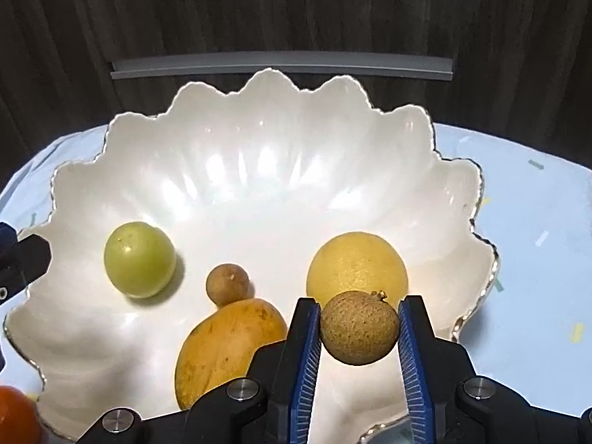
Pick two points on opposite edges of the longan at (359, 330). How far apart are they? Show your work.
Actual size ≈ 2.1 cm
Opposite edges: (359, 291), (359, 366)
Size in pixels = 366 - 291 = 75 px
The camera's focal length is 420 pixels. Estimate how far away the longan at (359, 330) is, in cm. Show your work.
Depth = focal length * actual size / size in pixels = 420 * 2.1 / 75 = 11.8 cm
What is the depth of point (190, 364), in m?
0.18
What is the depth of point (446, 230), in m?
0.23
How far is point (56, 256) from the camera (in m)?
0.22
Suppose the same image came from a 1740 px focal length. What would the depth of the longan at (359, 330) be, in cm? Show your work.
Depth = focal length * actual size / size in pixels = 1740 * 2.1 / 75 = 48.7 cm
